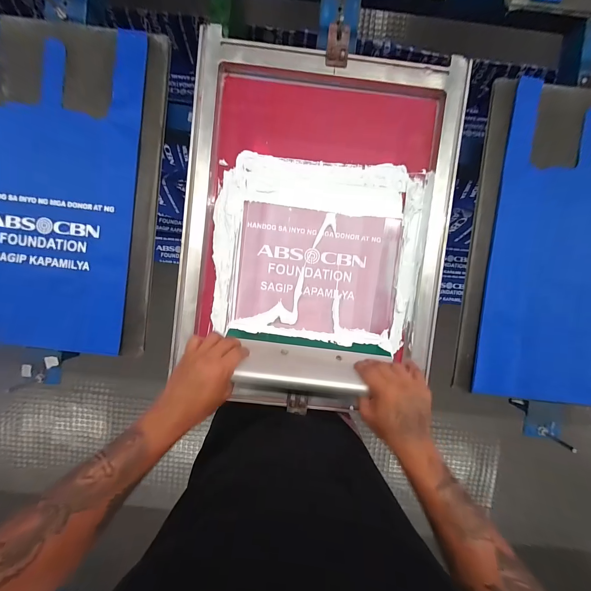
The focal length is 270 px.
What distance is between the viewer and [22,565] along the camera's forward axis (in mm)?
247

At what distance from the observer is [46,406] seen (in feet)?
4.333

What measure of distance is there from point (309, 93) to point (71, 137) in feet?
1.471

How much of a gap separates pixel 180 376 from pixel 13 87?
0.635m

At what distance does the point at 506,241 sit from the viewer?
28.14 inches

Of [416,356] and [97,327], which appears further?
[97,327]

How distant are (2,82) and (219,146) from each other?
421 millimetres

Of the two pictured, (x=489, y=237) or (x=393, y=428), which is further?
(x=489, y=237)

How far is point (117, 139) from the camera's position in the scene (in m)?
0.510

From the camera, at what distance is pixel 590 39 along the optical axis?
49.1 centimetres

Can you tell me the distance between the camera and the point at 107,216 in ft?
1.714

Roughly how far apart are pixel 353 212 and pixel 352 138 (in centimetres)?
13.7

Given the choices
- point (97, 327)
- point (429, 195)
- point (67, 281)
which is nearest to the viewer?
point (429, 195)

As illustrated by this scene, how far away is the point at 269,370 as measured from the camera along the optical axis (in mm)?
469

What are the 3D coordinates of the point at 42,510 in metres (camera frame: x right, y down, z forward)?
(-0.258, 0.219, 0.278)

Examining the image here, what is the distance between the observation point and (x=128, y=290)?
1.736 feet

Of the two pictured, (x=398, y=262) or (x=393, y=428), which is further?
(x=398, y=262)

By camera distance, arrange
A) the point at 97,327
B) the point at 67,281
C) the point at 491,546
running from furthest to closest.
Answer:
1. the point at 97,327
2. the point at 67,281
3. the point at 491,546

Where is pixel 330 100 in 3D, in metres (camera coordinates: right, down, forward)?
(0.064, -0.354, 0.496)

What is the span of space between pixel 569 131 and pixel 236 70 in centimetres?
61.3

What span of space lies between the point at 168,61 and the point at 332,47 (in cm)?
30.3

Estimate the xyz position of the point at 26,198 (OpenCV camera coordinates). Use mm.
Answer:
(-510, -184, 518)

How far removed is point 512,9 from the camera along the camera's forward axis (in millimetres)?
491
